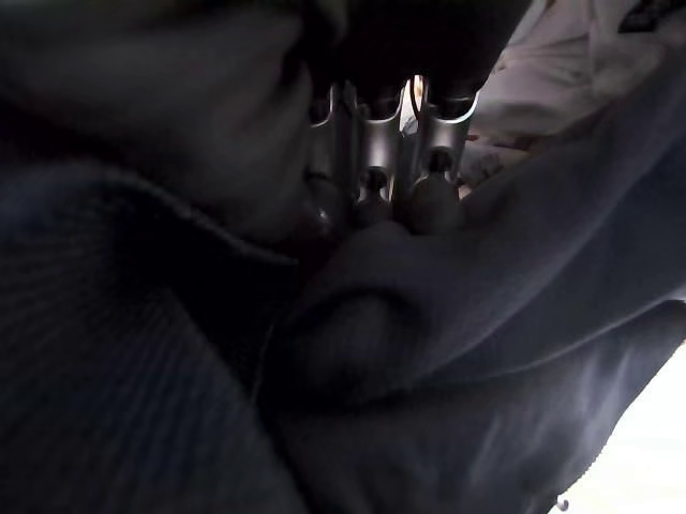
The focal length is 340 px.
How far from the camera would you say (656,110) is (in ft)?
0.242

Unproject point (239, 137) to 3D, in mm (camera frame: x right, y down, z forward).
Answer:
(-16, -25, 64)

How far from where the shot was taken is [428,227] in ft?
0.274

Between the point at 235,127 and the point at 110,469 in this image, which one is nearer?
the point at 110,469

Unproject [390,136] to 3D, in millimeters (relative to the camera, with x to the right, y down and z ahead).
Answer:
(18, -38, 95)

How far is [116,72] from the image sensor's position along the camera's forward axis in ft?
0.150

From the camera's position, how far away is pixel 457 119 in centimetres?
8.4

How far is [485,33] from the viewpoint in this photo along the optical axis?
63 mm

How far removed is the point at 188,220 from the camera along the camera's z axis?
64mm

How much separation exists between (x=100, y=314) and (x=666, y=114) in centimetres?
11.6

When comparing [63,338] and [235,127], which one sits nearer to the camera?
[63,338]

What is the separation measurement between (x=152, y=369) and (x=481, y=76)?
0.275 ft

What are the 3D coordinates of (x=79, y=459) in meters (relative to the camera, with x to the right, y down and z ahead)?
(-0.024, 0.018, 0.033)

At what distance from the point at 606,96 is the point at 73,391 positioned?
8.79 inches

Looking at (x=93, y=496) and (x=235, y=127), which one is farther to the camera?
(x=235, y=127)

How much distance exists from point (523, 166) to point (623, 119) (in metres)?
0.022

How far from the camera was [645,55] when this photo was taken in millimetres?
149

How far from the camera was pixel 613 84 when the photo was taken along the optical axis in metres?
0.158

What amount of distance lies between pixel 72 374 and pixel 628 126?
11.2cm

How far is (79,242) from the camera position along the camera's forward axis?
0.048m

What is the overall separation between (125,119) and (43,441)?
0.141 ft
